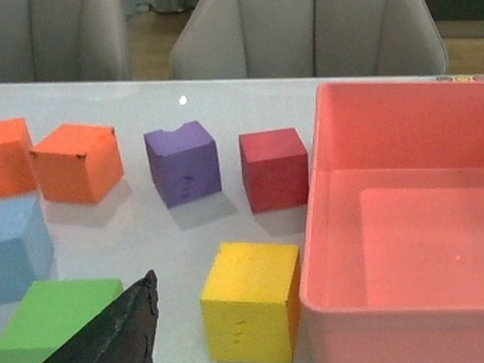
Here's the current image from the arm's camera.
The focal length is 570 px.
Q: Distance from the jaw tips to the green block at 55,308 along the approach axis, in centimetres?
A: ~19.4 cm
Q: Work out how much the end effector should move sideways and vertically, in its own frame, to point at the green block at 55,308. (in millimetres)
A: 185 mm left; 201 mm down
